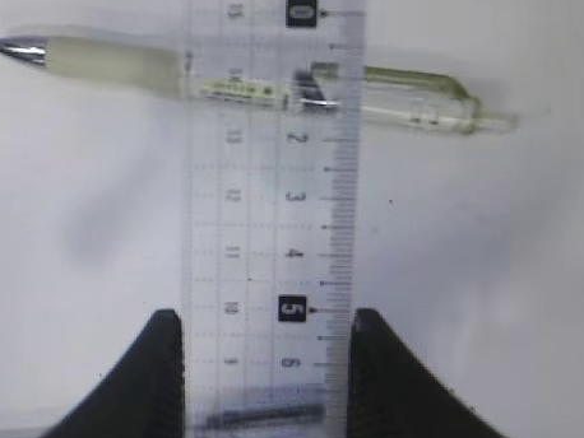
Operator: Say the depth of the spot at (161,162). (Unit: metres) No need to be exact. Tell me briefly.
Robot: I'd say 0.19 metres.
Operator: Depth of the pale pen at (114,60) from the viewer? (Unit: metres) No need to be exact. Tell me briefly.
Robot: That's 0.17 metres.
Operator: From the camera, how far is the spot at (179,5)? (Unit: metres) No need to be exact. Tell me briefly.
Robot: Maybe 0.18 metres.
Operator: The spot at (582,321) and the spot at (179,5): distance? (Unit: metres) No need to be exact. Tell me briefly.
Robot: approx 0.16 metres
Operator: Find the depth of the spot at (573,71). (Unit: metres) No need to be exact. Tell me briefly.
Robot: It's about 0.19 metres away.
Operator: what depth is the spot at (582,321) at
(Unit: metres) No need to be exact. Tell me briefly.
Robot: It's about 0.20 metres away.
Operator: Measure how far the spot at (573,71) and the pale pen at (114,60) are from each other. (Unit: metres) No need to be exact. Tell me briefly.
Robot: roughly 0.13 metres
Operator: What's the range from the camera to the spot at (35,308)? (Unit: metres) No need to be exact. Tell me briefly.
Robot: It's 0.20 metres away.
